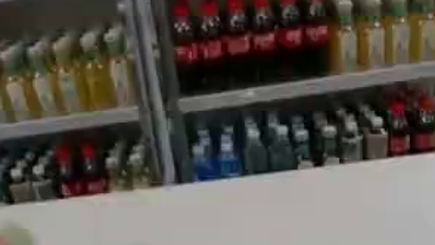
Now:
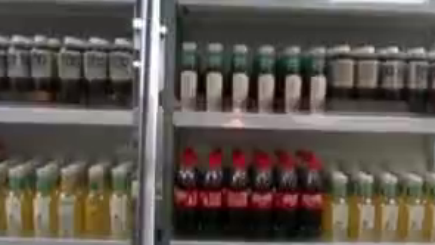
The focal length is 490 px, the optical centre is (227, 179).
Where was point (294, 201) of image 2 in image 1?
[298, 37]
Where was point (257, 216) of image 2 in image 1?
[261, 59]
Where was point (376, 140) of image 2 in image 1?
out of view
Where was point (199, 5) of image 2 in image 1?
out of view
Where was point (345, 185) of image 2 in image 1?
[351, 10]
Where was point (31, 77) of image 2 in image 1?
out of view
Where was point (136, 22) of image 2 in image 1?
out of view
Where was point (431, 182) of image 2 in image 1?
out of view
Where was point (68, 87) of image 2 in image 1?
out of view
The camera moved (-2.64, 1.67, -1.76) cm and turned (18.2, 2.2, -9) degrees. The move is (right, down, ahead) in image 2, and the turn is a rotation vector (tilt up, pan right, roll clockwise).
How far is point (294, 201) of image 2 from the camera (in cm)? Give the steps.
In image 1: (298, 37)
Lens distortion: small
Without the rotation = (298, 37) rotated by (-18.2, -2.2, 9) degrees = (285, 207)
Shift in x = 285 − 294 = -9 px, too small to triangulate
Depth by eye ≈ 138.4 cm
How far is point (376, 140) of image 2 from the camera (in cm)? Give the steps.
In image 1: out of view, so can't triangulate
Depth by eye ≈ 171.1 cm
